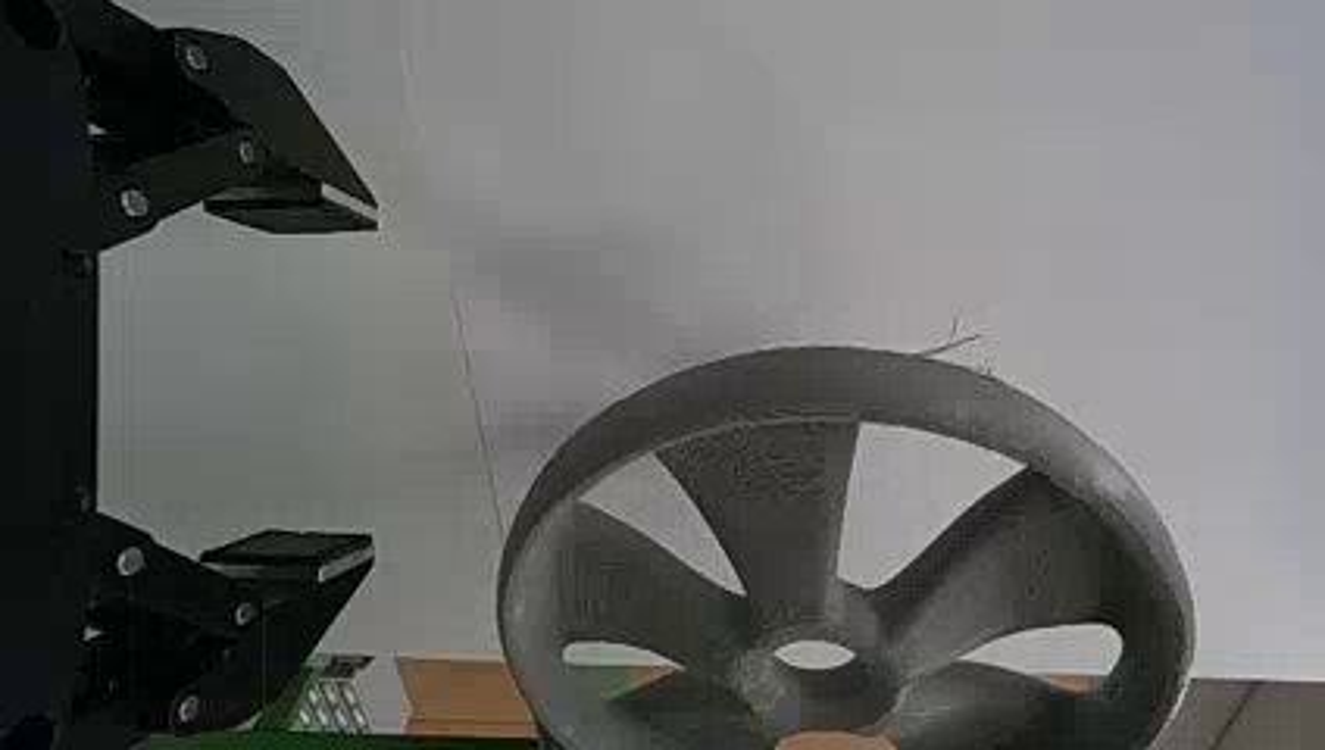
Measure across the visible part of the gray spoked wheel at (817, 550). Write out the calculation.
Real size ≈ 24.8 cm
Edges: (507, 550), (1173, 550)
Size in pixels = 1173 - 507 = 666 px
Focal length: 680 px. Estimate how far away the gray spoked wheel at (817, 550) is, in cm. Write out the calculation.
Depth = focal length · real size / size in pixels = 680 · 24.8 / 666 = 25.3 cm
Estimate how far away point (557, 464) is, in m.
0.273
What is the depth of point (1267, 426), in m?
0.474
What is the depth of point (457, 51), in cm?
37.0
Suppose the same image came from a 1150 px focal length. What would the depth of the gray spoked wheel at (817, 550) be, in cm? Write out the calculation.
Depth = focal length · real size / size in pixels = 1150 · 24.8 / 666 = 42.8 cm
